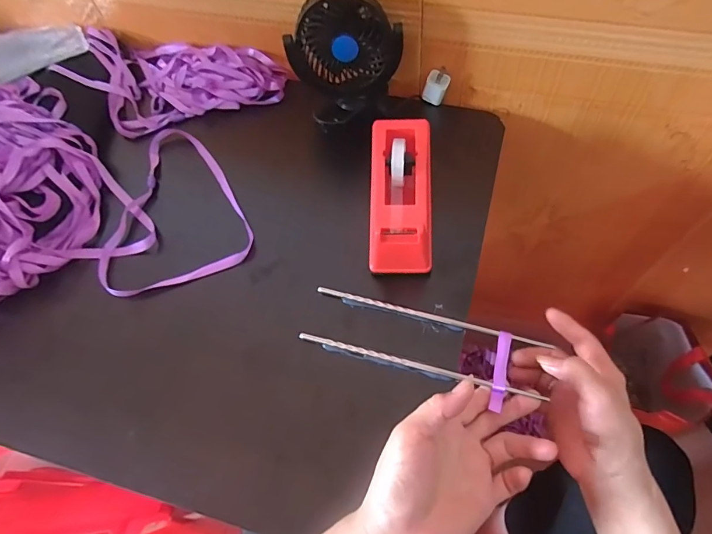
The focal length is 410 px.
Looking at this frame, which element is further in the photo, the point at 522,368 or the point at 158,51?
the point at 158,51

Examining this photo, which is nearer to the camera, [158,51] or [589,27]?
[589,27]

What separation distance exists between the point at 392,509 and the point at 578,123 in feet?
1.665

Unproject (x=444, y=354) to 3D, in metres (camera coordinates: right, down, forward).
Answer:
(0.081, 0.079, 0.363)

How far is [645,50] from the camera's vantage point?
415mm

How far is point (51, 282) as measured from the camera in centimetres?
47.8

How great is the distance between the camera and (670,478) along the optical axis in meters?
0.509

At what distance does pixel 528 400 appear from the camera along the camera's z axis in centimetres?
33.4

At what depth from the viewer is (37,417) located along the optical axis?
1.384 ft

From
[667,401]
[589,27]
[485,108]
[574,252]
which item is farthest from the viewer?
[667,401]

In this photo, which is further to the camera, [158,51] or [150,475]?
[158,51]

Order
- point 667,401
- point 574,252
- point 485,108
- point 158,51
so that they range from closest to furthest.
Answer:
point 485,108, point 158,51, point 574,252, point 667,401

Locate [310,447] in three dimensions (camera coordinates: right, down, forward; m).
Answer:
(-0.037, 0.156, 0.363)

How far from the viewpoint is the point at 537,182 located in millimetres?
632

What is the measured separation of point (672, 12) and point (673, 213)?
1.124 feet

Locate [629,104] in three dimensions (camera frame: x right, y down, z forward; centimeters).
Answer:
(33.7, -19.9, 47.2)

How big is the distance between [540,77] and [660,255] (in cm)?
44.4

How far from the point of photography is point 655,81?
438mm

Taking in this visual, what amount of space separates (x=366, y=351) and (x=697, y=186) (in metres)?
0.552

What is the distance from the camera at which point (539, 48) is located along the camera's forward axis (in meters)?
0.455

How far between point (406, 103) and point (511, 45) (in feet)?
0.464

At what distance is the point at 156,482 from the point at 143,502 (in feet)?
2.625

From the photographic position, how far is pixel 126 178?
576mm
